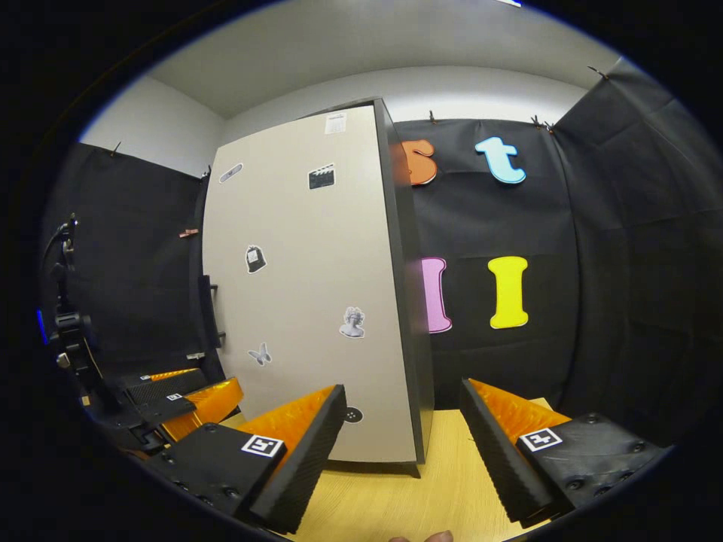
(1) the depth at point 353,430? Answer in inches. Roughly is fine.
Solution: I'd estimate 12 inches.
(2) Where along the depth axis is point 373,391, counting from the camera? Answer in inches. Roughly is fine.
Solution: It's roughly 12 inches from the lens.
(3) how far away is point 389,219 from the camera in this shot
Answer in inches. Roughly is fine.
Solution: About 12 inches.
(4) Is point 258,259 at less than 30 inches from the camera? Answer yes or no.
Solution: yes
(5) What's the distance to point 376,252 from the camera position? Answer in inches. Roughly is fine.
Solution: Roughly 12 inches.
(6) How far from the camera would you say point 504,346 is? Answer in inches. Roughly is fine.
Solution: I'd estimate 21 inches.
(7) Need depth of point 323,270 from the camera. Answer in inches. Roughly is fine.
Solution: Estimated at 12 inches.
